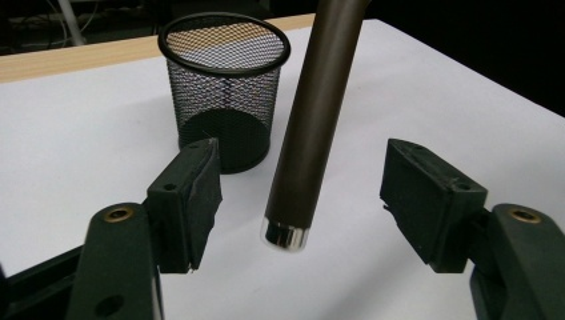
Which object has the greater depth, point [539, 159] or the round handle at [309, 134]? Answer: Point [539, 159]
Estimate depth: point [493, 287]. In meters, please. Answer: About 0.064 m
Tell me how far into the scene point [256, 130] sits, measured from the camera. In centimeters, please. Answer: About 22.5 cm
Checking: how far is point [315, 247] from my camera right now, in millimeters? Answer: About 211 mm
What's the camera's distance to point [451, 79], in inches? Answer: About 16.8 in
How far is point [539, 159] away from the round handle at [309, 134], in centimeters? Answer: About 35.5 cm
